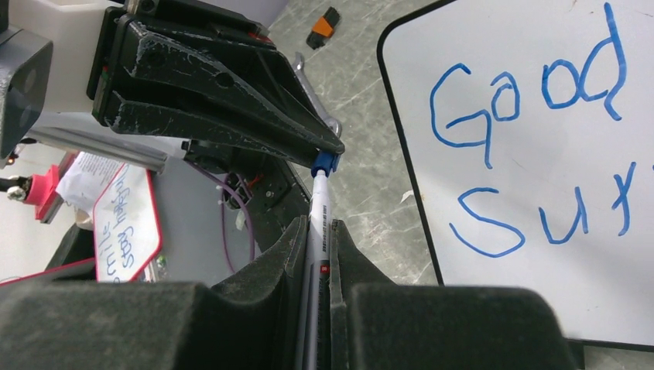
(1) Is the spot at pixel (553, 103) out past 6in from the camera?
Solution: yes
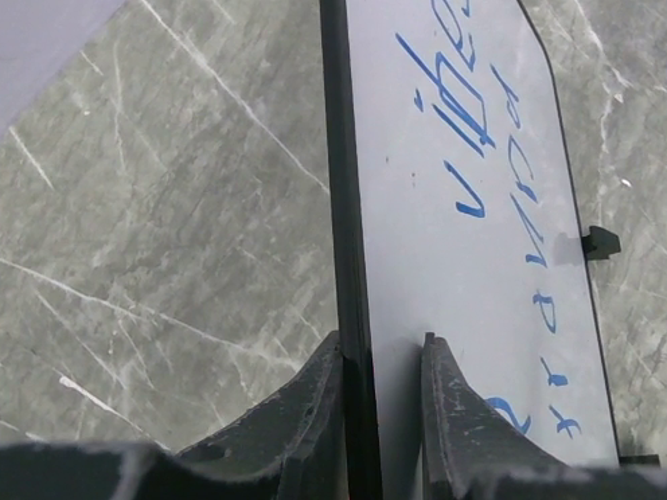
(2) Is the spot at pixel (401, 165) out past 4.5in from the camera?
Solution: yes
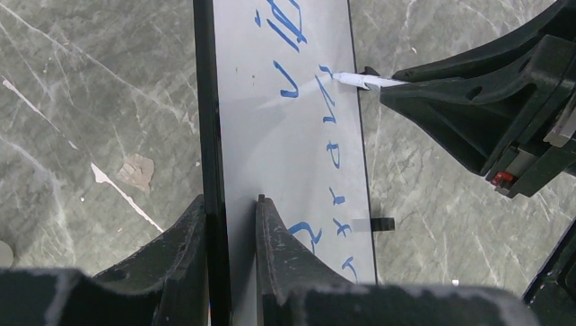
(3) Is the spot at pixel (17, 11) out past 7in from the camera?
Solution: yes
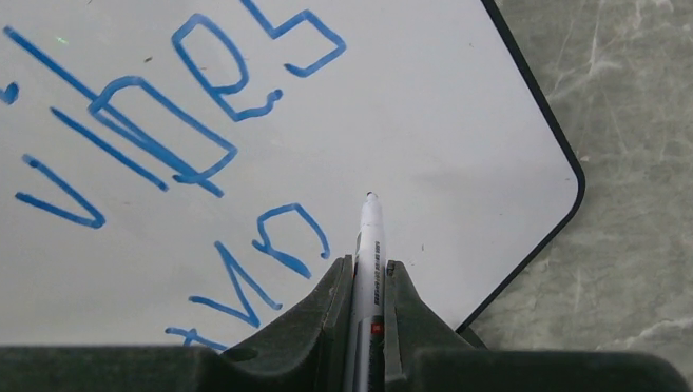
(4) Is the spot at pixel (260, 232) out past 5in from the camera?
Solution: yes
